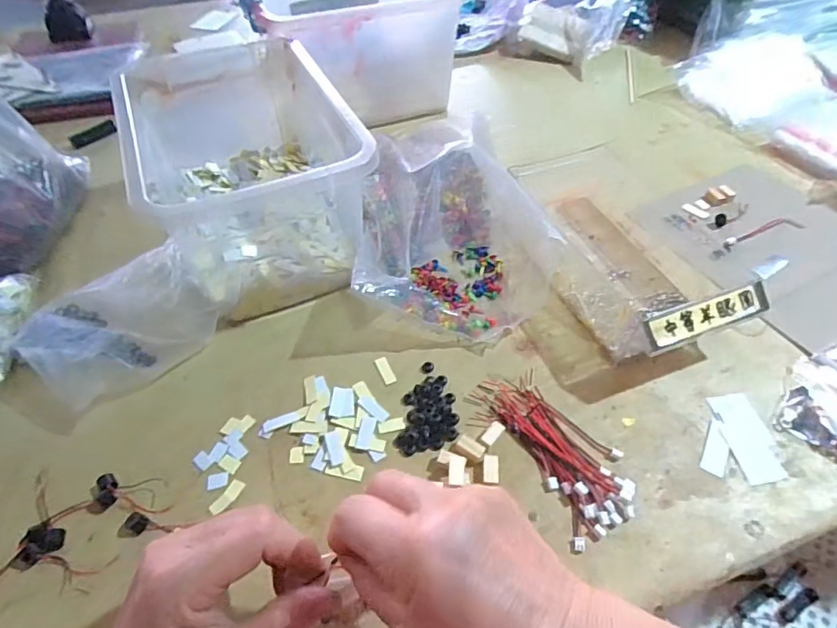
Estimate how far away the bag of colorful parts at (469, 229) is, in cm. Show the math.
Opposite edges: (475, 116), (474, 344)
Actual size ~ 22.2 cm
Size in the image = sqrt((475 - 474)**2 + (344 - 116)**2) = 228 px
Focal length ~ 490 px
Depth = focal length * actual size / size in the image = 490 * 22.2 / 228 = 47.7 cm
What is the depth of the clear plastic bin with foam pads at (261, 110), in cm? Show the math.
Opposite edges: (243, 44), (243, 321)
Actual size ~ 28.3 cm
Size in the image = 321 - 44 = 277 px
Depth = focal length * actual size / size in the image = 490 * 28.3 / 277 = 50.1 cm
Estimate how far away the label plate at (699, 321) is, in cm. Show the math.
Opposite edges: (647, 335), (767, 297)
Actual size ~ 10.1 cm
Size in the image = sqrt((767 - 647)**2 + (335 - 297)**2) = 126 px
Depth = focal length * actual size / size in the image = 490 * 10.1 / 126 = 39.3 cm
